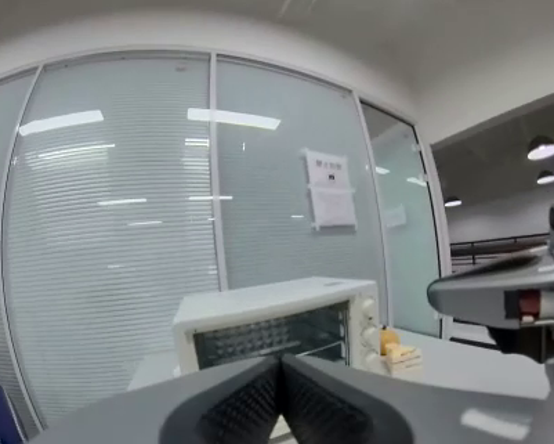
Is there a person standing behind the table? No, nobody can be seen behind the table.
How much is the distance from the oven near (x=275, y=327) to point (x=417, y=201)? 185.9 centimetres
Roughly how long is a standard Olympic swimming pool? A standard Olympic swimming pool is 50 metres long.
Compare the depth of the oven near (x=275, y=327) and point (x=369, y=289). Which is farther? the oven near (x=275, y=327)
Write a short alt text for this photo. A wide-angle view from a robot gripper shows a white countertop appliance in front of glass walls with blinds.
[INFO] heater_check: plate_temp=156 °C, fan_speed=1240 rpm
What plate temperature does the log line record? 156 °C
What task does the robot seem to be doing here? It seems to be working at a table with a small appliance, though the exact task isn't clear.
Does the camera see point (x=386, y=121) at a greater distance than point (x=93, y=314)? yes
